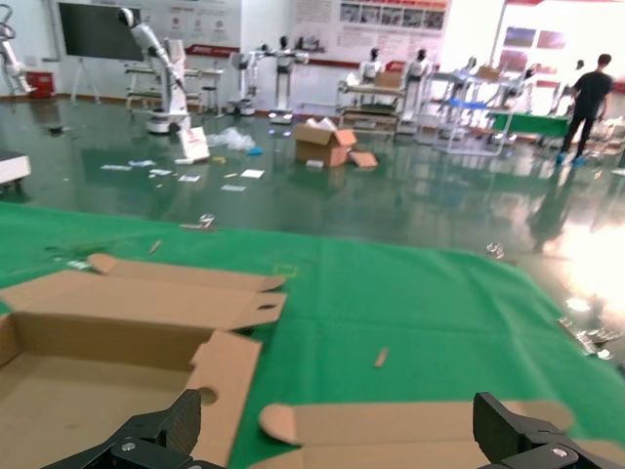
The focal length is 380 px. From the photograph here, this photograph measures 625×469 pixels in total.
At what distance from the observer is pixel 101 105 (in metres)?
5.731

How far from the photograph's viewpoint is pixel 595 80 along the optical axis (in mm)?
4311

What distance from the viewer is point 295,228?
272.0 centimetres

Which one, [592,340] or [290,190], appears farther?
[290,190]

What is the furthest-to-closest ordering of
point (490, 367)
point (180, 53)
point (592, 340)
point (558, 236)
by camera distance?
point (180, 53), point (558, 236), point (592, 340), point (490, 367)

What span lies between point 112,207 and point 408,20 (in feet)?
15.805

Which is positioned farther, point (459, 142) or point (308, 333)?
point (459, 142)

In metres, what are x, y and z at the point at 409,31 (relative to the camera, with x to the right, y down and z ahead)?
(1.362, -2.940, 5.440)

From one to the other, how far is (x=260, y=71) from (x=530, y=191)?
4134 mm

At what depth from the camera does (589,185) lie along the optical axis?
4.285 metres

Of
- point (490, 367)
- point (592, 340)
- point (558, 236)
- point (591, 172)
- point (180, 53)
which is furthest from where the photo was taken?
point (591, 172)

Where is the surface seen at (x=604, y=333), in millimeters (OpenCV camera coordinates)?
(425, 142, 555)

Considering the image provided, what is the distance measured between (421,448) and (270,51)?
20.016 ft

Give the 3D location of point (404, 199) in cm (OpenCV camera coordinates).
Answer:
(80.5, -33.2, 342.0)

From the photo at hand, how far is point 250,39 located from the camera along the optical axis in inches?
223.08

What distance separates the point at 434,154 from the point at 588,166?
2.111 meters

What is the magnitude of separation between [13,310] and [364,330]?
404 millimetres

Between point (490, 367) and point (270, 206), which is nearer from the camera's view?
point (490, 367)

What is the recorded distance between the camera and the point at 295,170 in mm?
3918

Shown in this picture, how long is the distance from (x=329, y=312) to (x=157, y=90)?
583.7 cm

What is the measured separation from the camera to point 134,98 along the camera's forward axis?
5525 millimetres

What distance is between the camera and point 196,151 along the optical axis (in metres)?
3.736

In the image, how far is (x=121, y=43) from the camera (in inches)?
207.79
